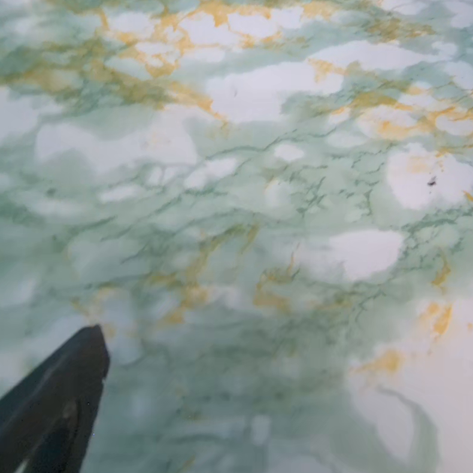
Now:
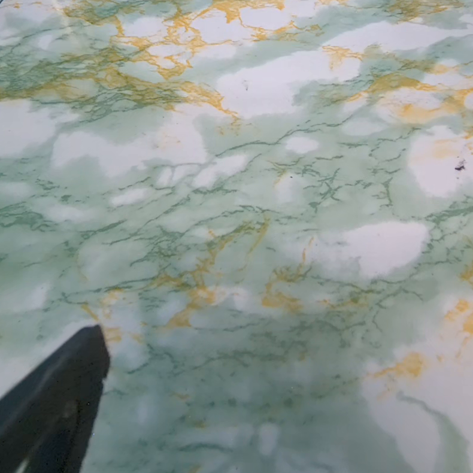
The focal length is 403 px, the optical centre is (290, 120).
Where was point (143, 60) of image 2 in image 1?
[130, 56]
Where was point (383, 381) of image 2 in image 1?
[364, 375]
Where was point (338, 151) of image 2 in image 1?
[323, 161]
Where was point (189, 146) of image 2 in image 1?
[179, 147]
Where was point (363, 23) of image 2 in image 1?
[345, 40]
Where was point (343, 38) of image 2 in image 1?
[327, 52]
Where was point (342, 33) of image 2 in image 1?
[326, 48]
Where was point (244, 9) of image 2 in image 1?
[232, 15]
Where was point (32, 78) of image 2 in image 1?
[10, 64]
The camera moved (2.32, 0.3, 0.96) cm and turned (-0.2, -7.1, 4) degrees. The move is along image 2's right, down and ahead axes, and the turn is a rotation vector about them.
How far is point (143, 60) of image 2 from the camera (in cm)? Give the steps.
Same point in image 1: (130, 56)
Lens distortion: small
Corrected for the turn = (130, 56) rotated by (0.2, 7.1, -4) degrees = (181, 66)
Shift in x = 181 − 143 = 38 px
Pixels from centre = 181 − 290 = -109 px
Depth = (focal length × move right − pixels from centre × move ahead) / shift = (403 × 2.32 − (-109) × 0.96) / 38 = (934.96 − (-104.64)) / 38 = 1039.6 / 38 = 27.4 cm
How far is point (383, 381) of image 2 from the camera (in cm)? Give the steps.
Same point in image 1: (364, 375)
Lens distortion: small, but non-square pixels can throw off triangulation
Depth ≈ 15.2 cm
